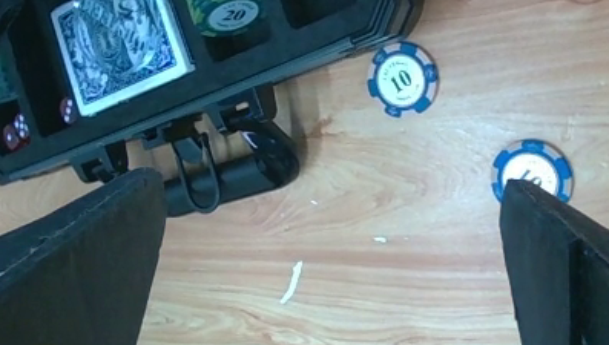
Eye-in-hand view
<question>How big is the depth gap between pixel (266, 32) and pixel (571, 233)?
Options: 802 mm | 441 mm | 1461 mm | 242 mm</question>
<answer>242 mm</answer>
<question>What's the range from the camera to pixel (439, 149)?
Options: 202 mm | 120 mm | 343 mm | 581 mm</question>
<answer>343 mm</answer>
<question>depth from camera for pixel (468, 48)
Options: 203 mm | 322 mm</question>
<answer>322 mm</answer>
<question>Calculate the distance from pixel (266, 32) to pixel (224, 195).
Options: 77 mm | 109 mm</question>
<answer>109 mm</answer>
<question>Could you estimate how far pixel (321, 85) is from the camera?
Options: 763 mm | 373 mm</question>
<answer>373 mm</answer>
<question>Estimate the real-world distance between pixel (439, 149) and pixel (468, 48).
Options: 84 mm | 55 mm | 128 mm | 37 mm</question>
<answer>55 mm</answer>
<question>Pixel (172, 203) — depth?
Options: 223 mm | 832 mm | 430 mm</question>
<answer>430 mm</answer>
